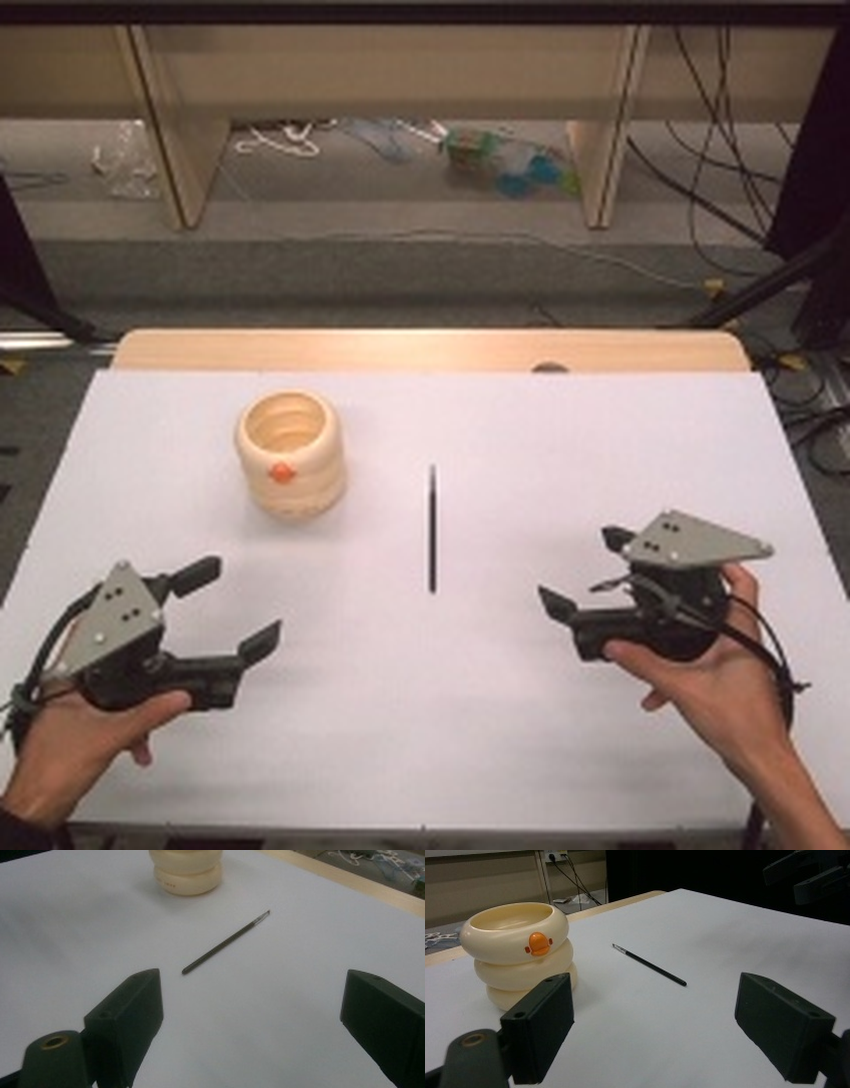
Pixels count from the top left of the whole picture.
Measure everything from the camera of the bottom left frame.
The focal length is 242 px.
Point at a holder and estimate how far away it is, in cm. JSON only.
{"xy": [185, 862], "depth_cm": 31.5}
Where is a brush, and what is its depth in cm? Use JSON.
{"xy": [226, 943], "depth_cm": 28.6}
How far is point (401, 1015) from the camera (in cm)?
6.8
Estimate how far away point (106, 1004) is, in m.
0.071
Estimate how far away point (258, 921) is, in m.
0.317
